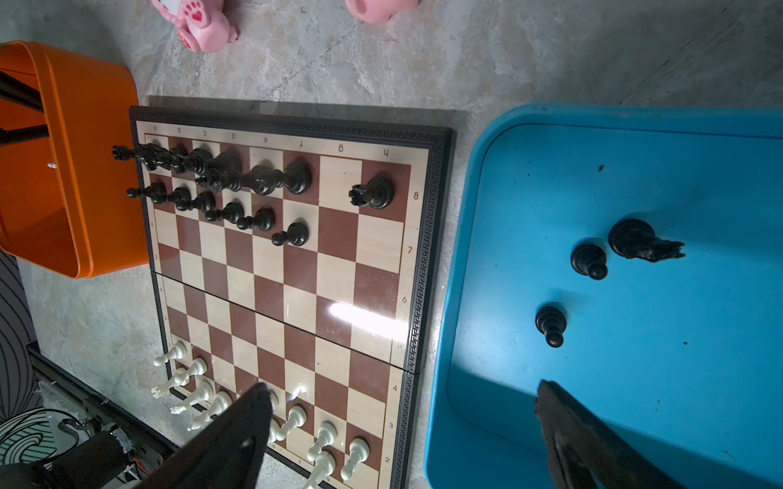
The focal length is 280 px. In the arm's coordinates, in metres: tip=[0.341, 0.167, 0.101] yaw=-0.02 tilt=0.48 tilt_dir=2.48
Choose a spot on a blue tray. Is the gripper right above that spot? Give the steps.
Blue tray: at (670, 359)
Going straight down, the gripper lands at: (440, 322)
Offset right in the picture ≈ 0.111 m
Offset up in the picture ≈ -0.015 m
Picture right, in the arm's axes = (cos(yaw), sin(yaw)) = (cos(-0.02), sin(-0.02)) = (1.000, -0.020)
Picture up, in the arm's axes = (-sin(yaw), cos(yaw)) = (0.020, 1.000)
Move = offset right × picture right + offset up × picture up = 0.111 × (1.000, -0.020) + (-0.015) × (0.020, 1.000) = (0.111, -0.017) m
New position = tip + move = (0.341, 0.167) + (0.111, -0.017) = (0.452, 0.150) m
Distance to move = √(0.111² + (-0.017)²) = 0.112 m
Lined up (within 0.02 m)? 0.112 ≥ 0.02, so no
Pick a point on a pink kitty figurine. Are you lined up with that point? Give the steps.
Pink kitty figurine: at (205, 31)
Going straight down, the gripper lands at: (440, 322)
Offset right in the picture ≈ -0.163 m
Offset up in the picture ≈ 0.159 m
Picture right, in the arm's axes = (cos(yaw), sin(yaw)) = (cos(-0.02), sin(-0.02)) = (1.000, -0.020)
Picture up, in the arm's axes = (-sin(yaw), cos(yaw)) = (0.020, 1.000)
Move = offset right × picture right + offset up × picture up = -0.163 × (1.000, -0.020) + 0.159 × (0.020, 1.000) = (-0.160, 0.162) m
New position = tip + move = (0.341, 0.167) + (-0.160, 0.162) = (0.181, 0.329) m
Distance to move = √((-0.160)² + 0.162²) = 0.228 m
Lined up (within 0.02 m)? 0.228 ≥ 0.02, so no
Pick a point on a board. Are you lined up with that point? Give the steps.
Board: at (308, 320)
Going straight down, the gripper lands at: (440, 322)
Offset right in the picture ≈ -0.107 m
Offset up in the picture ≈ -0.028 m
Picture right, in the arm's axes = (cos(yaw), sin(yaw)) = (cos(-0.02), sin(-0.02)) = (1.000, -0.020)
Picture up, in the arm's axes = (-sin(yaw), cos(yaw)) = (0.020, 1.000)
Move = offset right × picture right + offset up × picture up = -0.107 × (1.000, -0.020) + (-0.028) × (0.020, 1.000) = (-0.108, -0.026) m
New position = tip + move = (0.341, 0.167) + (-0.108, -0.026) = (0.233, 0.141) m
Distance to move = √((-0.108)² + (-0.026)²) = 0.111 m
Lined up (within 0.02 m)? 0.111 ≥ 0.02, so no
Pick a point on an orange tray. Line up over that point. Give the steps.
Orange tray: at (91, 97)
Going straight down, the gripper lands at: (440, 322)
Offset right in the picture ≈ -0.301 m
Offset up in the picture ≈ 0.133 m
Picture right, in the arm's axes = (cos(yaw), sin(yaw)) = (cos(-0.02), sin(-0.02)) = (1.000, -0.020)
Picture up, in the arm's axes = (-sin(yaw), cos(yaw)) = (0.020, 1.000)
Move = offset right × picture right + offset up × picture up = -0.301 × (1.000, -0.020) + 0.133 × (0.020, 1.000) = (-0.298, 0.139) m
New position = tip + move = (0.341, 0.167) + (-0.298, 0.139) = (0.043, 0.306) m
Distance to move = √((-0.298)² + 0.139²) = 0.329 m
Already lined up (within 0.02 m)? 0.329 ≥ 0.02, so no
